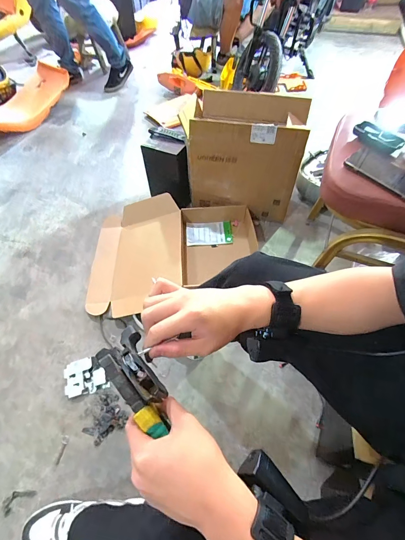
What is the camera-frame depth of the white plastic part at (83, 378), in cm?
82.1
